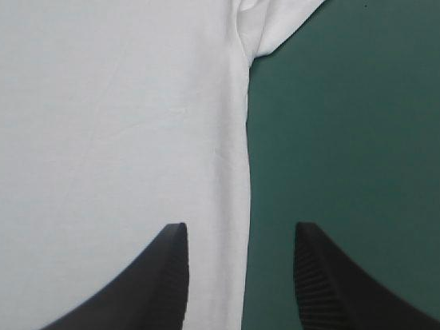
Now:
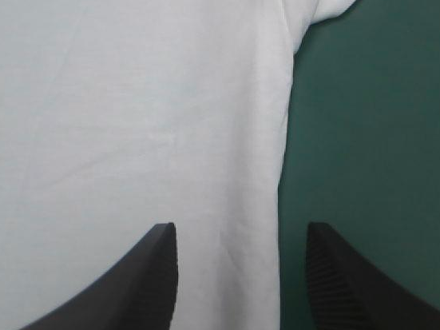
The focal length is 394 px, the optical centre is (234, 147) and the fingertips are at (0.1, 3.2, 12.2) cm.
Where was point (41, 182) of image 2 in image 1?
[103, 136]
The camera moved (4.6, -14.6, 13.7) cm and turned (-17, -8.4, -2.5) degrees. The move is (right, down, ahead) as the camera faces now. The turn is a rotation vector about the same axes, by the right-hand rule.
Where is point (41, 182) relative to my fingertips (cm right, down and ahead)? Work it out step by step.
In image 1: (103, 136)
Lens distortion: small
Corrected for the turn = (103, 136) rotated by (17, 8.4, 2.5) degrees = (163, 12)
Parallax in y = 12 − 182 = -170 px
Pixels from centre = 12 − 147 = -135 px
Depth = (focal length × move down − pixels from centre × move ahead) / parallax = (394 × (-14.6) − (-135) × 13.7) / (-170) = (-5752.4 − (-1849.5)) / (-170) = -3902.9 / (-170) = 23.0 cm
Right of the camera = (x − centre x) × depth / focal length = (41 − 234) × 23.0 / 394 = -11.3 cm
Down from the camera = (y − centre y) × depth / focal length = (182 − 147) × 23.0 / 394 = 2.0 cm
From the fingertips = (right, down, depth) − fingertips = (-11.3, 2.0, 23.0) − (0.1, 3.2, 12.2) = (-11.4, -1.2, 10.8) cm
Is that point where the fingertips would close? no
